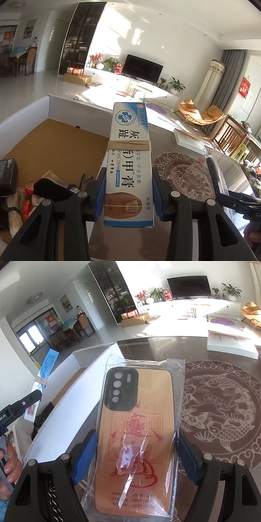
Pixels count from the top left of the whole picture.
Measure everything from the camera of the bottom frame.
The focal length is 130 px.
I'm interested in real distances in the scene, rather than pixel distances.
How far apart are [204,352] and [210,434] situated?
30.5 centimetres

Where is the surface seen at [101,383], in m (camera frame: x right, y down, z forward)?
(-0.091, -0.025, 0.391)

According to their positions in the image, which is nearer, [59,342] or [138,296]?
[138,296]

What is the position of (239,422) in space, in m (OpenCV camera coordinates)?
(0.230, 0.061, 0.181)

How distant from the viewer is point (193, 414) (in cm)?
24.5

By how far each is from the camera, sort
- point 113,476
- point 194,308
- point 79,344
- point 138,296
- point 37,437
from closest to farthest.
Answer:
point 113,476
point 37,437
point 194,308
point 138,296
point 79,344

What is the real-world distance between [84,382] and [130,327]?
2.90 m

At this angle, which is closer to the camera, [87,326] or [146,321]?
[146,321]

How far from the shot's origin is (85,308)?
136.31 inches

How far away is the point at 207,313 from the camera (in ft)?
5.88

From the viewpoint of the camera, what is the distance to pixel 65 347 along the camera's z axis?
13.913 ft

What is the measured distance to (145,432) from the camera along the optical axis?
98 mm

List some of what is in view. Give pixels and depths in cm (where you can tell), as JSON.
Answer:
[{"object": "counter", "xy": [234, 357], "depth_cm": 30.5}, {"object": "phone case", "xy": [135, 438], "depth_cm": 9.6}, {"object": "fish medallion", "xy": [228, 413], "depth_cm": 20.7}, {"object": "white flat book", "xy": [232, 344], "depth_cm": 31.0}, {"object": "clear bag", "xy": [177, 385]}]

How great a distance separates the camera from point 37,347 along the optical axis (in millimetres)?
3885

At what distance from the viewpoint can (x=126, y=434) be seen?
0.322ft

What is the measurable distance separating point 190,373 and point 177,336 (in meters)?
0.28

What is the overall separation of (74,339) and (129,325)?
2454mm

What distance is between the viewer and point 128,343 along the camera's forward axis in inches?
25.50
